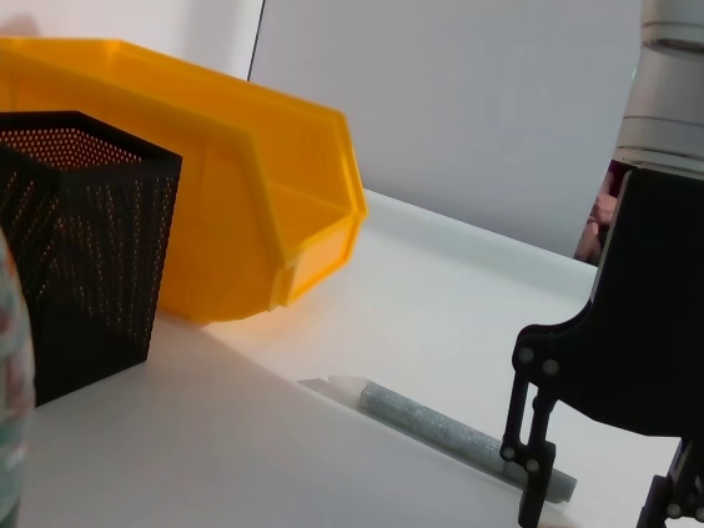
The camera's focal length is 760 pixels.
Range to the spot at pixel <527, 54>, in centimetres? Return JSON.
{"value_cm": 76.6}
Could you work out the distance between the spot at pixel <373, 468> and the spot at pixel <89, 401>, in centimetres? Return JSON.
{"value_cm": 13.2}
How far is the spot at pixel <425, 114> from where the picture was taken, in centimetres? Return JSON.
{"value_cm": 81.0}
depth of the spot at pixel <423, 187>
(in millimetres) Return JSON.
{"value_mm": 833}
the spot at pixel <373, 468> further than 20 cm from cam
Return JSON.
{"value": true}
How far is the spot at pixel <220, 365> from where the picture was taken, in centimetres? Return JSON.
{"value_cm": 40.0}
